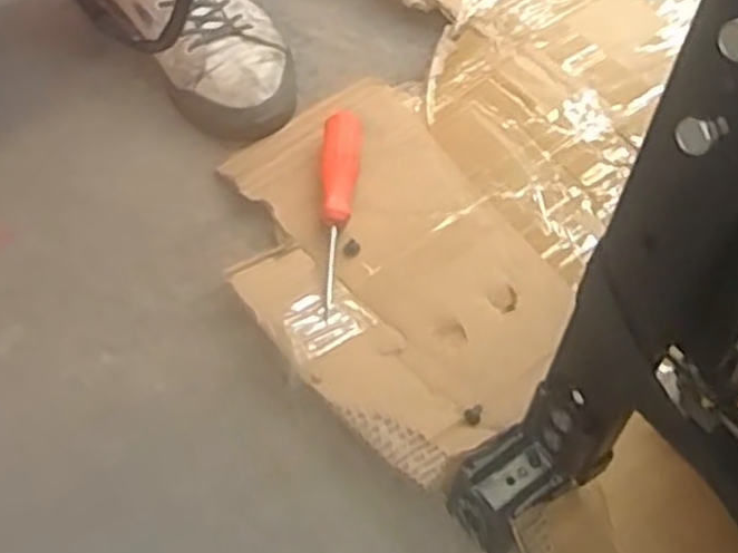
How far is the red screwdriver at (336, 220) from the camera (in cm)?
61.7
